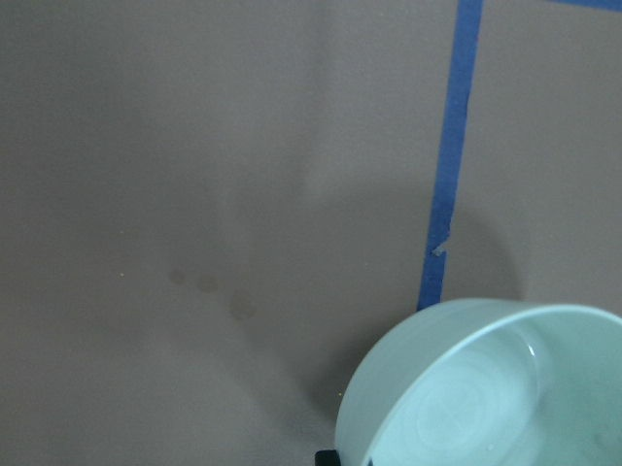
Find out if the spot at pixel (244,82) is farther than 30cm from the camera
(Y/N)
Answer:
N
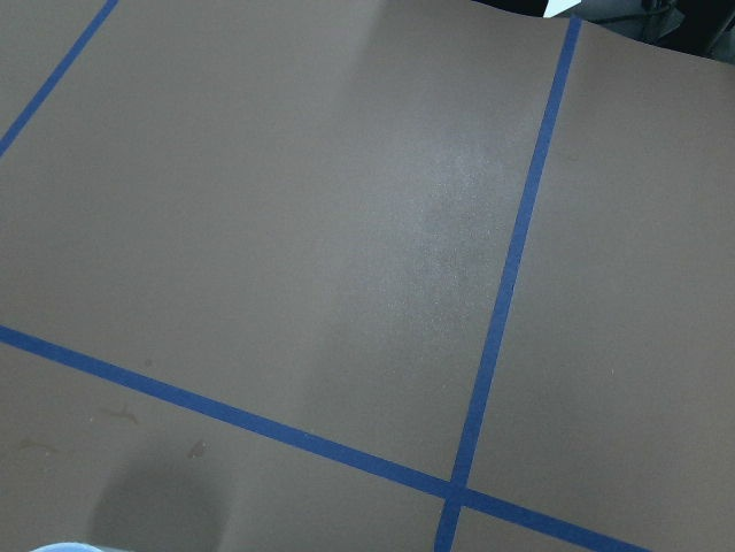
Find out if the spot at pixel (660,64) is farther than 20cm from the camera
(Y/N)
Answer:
Y
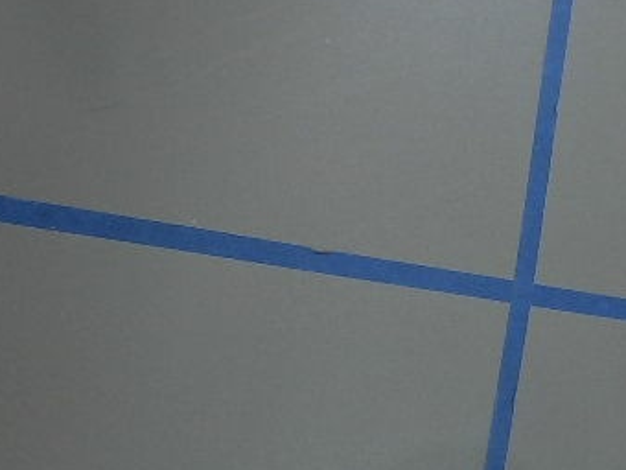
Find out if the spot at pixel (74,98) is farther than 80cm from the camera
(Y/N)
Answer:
N
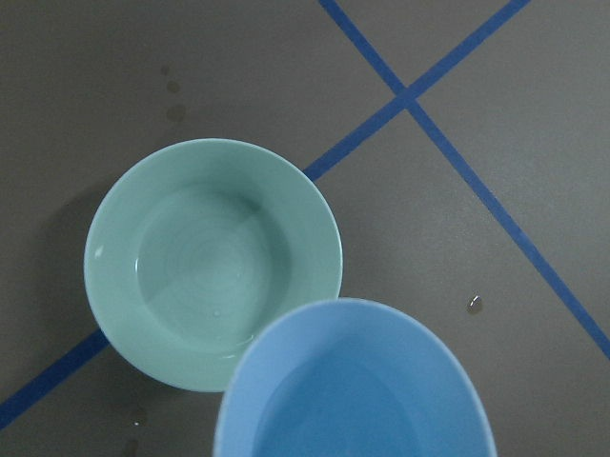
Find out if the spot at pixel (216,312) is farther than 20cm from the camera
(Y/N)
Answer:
Y
